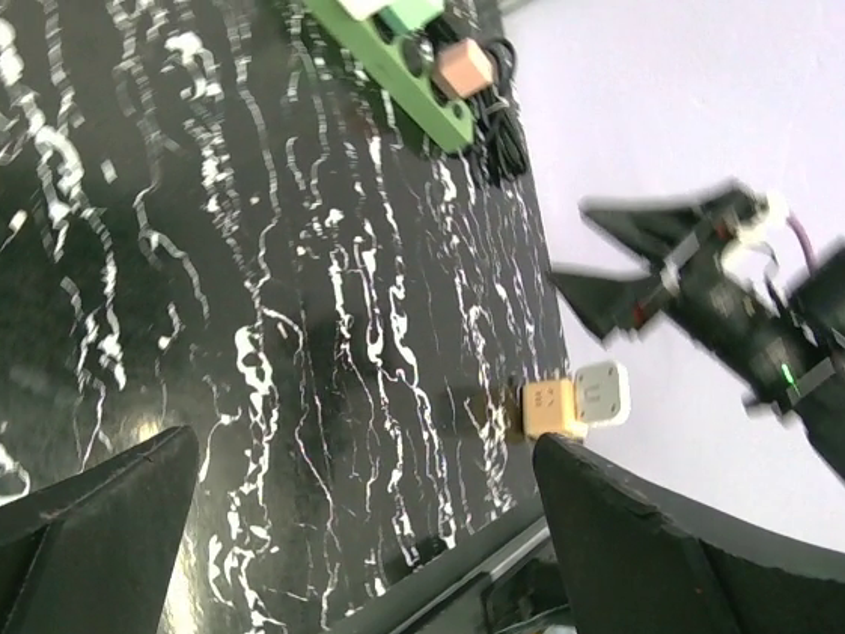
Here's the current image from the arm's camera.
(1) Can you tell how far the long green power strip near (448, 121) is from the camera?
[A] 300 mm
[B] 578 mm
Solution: [B]
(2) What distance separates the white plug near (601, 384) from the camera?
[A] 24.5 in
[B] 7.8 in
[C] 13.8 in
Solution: [A]
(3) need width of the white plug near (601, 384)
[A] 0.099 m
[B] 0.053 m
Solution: [B]
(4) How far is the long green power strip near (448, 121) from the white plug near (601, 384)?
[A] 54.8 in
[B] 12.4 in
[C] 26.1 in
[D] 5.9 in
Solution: [B]
